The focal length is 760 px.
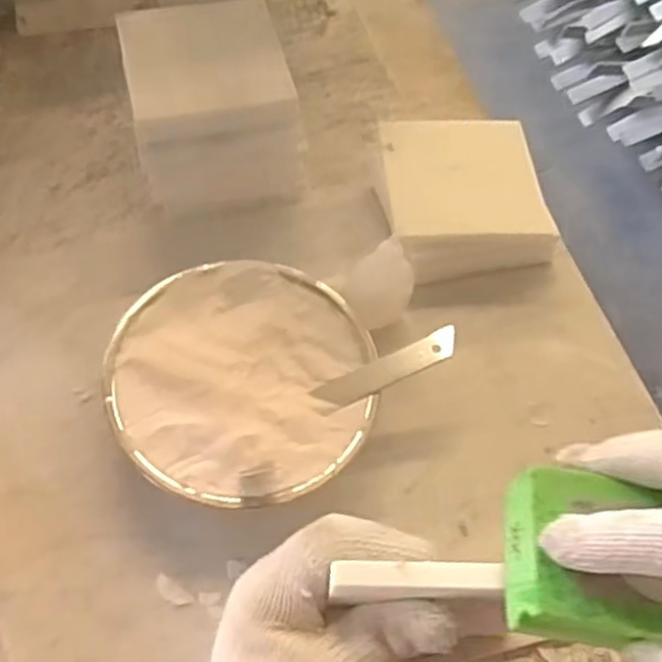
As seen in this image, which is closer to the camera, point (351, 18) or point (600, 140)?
point (351, 18)

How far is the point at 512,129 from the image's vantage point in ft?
1.751

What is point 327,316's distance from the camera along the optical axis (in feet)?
1.466

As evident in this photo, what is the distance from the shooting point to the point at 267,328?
438 mm

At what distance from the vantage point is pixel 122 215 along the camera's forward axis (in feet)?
1.743

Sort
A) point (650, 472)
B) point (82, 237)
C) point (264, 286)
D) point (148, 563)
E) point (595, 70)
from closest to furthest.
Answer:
point (650, 472)
point (148, 563)
point (264, 286)
point (82, 237)
point (595, 70)

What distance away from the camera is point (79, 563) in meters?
0.399

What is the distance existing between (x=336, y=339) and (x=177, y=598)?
167 mm

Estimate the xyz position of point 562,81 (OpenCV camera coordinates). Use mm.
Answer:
(499, -543, 1687)

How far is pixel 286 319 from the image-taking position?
444mm

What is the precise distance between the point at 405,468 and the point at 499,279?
159 mm

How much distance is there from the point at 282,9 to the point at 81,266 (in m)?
0.310

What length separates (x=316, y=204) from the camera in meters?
0.541

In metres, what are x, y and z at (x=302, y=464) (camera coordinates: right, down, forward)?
(-0.016, 0.070, 0.397)

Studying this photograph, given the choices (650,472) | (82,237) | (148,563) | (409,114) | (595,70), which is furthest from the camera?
(595,70)

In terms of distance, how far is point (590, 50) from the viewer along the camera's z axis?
1722mm

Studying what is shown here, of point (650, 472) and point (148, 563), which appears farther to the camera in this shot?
point (148, 563)

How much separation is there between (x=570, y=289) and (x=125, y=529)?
0.327m

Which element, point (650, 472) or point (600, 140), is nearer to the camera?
point (650, 472)

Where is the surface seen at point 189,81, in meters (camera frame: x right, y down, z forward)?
(-0.089, -0.156, 0.462)

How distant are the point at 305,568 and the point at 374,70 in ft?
1.447

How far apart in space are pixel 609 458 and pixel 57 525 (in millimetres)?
282

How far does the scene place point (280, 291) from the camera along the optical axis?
17.71 inches
